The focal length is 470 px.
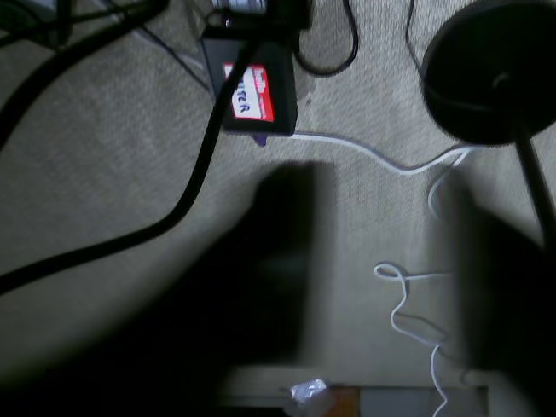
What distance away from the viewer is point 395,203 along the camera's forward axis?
0.823 m

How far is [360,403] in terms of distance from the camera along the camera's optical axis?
58.65 inches

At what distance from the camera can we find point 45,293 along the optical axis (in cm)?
119.3

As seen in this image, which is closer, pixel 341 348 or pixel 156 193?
pixel 156 193

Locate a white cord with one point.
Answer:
(404, 294)

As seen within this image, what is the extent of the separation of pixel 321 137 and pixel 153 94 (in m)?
0.244

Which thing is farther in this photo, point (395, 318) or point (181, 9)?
point (395, 318)

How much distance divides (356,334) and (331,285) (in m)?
0.248

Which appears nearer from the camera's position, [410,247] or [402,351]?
[410,247]

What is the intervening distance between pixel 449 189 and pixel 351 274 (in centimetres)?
31.6

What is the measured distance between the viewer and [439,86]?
61.4 cm

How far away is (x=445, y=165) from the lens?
743 mm

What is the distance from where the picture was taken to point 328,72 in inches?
25.70

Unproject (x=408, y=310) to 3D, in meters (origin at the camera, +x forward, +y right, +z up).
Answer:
(1.093, 0.318, -0.250)

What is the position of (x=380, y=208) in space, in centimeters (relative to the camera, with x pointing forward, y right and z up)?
(83.9, 18.8, 0.0)

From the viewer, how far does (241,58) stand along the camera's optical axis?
1.861ft

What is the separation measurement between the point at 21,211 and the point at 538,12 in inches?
36.16

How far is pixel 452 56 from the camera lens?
582 mm
